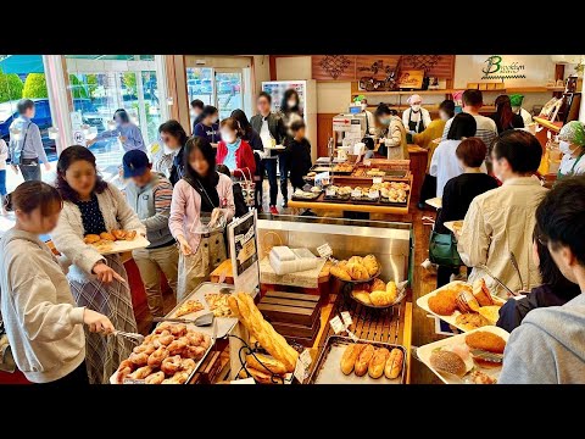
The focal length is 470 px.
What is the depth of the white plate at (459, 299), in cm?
194.4
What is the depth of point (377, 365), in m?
1.677
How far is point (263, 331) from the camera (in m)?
1.738
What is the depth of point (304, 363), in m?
1.626
